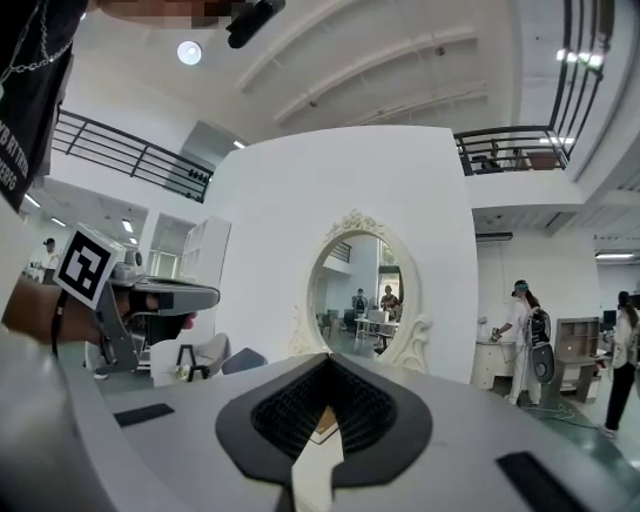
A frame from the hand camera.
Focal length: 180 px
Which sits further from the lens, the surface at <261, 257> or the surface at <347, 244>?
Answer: surface at <261, 257>
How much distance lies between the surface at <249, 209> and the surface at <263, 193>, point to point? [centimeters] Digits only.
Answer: 22
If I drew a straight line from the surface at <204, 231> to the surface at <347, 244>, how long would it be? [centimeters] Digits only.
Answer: 151
